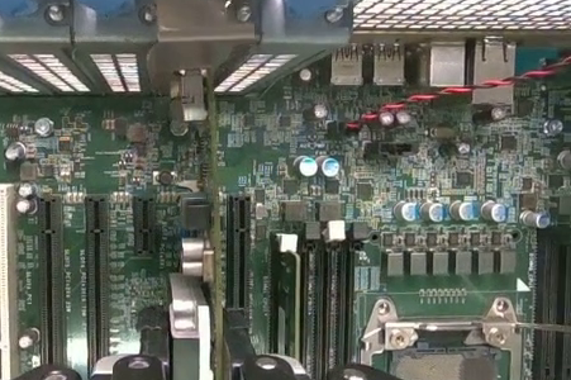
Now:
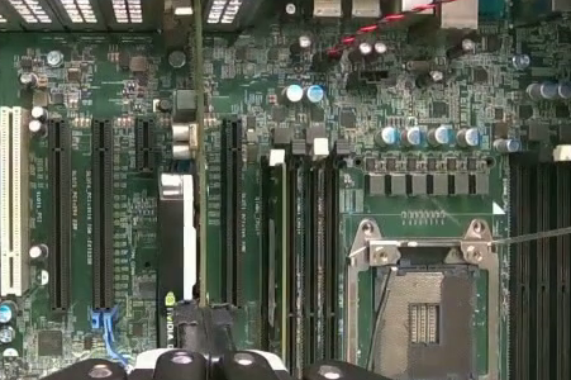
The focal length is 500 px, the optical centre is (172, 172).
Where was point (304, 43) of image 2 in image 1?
[319, 113]
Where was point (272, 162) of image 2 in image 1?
[284, 248]
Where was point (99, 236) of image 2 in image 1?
[95, 319]
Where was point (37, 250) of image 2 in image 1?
[27, 339]
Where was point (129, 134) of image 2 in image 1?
[127, 209]
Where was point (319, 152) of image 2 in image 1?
[335, 236]
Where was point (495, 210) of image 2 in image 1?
[520, 287]
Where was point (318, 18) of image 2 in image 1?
[335, 85]
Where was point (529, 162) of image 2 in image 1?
[560, 241]
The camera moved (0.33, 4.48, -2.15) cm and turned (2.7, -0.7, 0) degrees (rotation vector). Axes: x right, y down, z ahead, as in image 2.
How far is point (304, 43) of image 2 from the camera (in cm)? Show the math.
In image 1: (319, 113)
Lens distortion: small
With the camera's turn undone = (319, 113) rotated by (-2.7, 0.7, 0) degrees = (325, 137)
Parallax in y = 137 - 43 = 94 px
Pixels from centre = 137 - 172 = -35 px
Depth = (focal length * move down - pixels from centre * move ahead) / parallax = (500 * 4.48 - (-35) * (-2.15)) / 94 = (2240 - 75.25) / 94 = 2164.75 / 94 = 23.0 cm
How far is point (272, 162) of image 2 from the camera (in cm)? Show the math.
In image 1: (284, 248)
Lens distortion: small
With the camera's turn undone = (284, 248) rotated by (-2.7, 0.7, 0) degrees = (291, 273)
Parallax in y = 273 - 162 = 111 px
Pixels from centre = 273 - 172 = 101 px
Depth = (focal length * move down - pixels from centre * move ahead) / parallax = (500 * 4.48 - 101 * (-2.15)) / 111 = (2240 - (-217.15)) / 111 = 2457.15 / 111 = 22.1 cm
